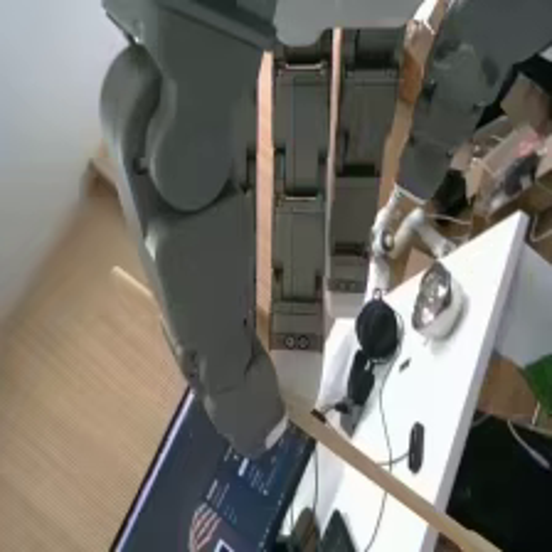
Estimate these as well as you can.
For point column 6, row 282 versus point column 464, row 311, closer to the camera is point column 464, row 311.
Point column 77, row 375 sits 2.32 m from the camera.
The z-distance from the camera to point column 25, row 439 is 2.21 m.
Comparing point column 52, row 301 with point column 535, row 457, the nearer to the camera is point column 535, row 457.
